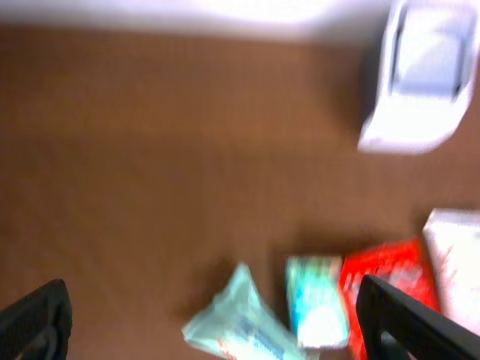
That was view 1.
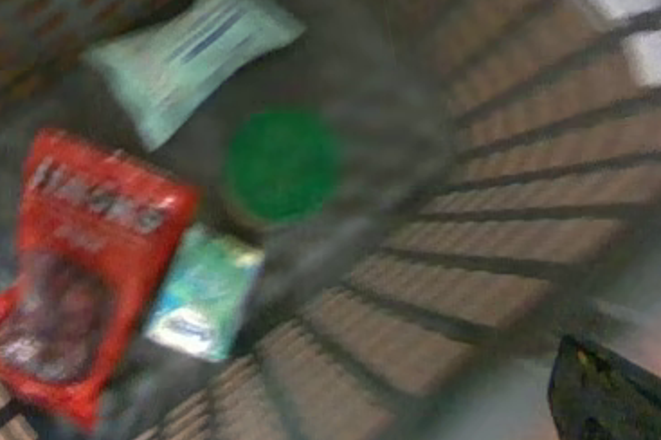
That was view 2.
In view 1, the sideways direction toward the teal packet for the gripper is right.
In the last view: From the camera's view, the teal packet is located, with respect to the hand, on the left.
